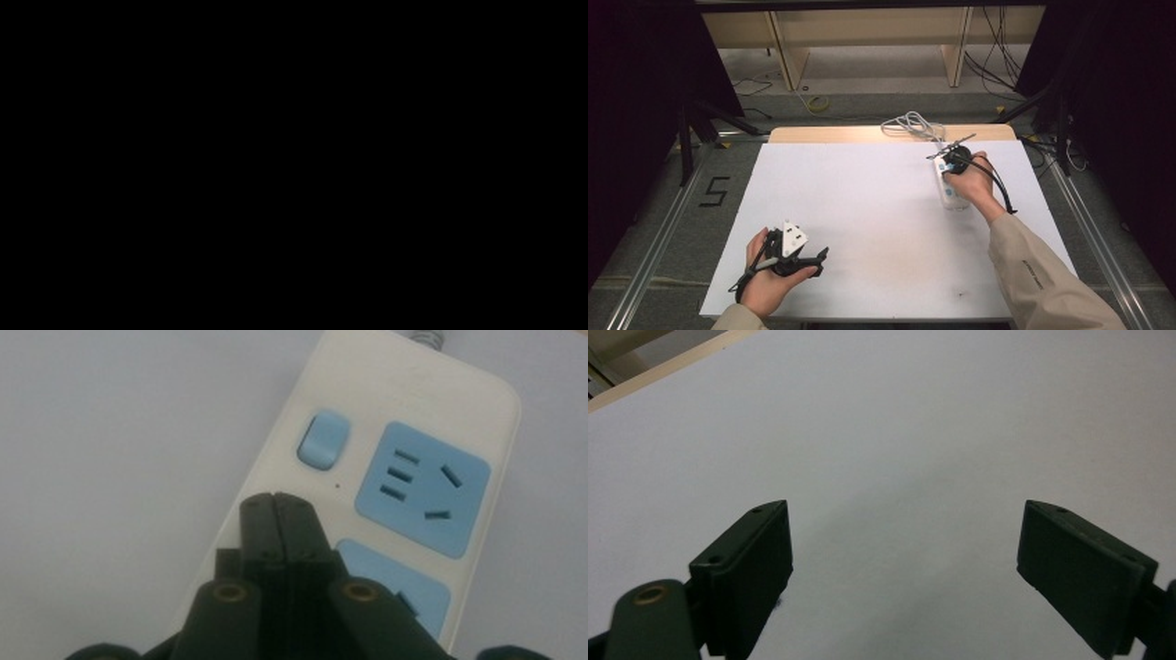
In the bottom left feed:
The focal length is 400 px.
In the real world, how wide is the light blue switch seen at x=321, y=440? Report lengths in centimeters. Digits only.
1.3
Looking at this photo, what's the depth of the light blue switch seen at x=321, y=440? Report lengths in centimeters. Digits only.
12.6
